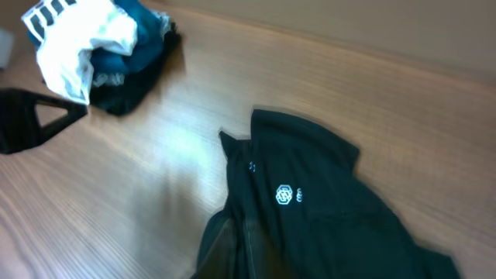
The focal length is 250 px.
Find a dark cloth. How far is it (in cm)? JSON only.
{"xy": [116, 99], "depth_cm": 50.7}
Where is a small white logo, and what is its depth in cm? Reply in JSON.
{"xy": [284, 191], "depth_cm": 38.6}
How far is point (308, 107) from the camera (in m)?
0.442
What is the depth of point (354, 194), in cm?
35.2
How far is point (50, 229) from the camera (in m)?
0.451
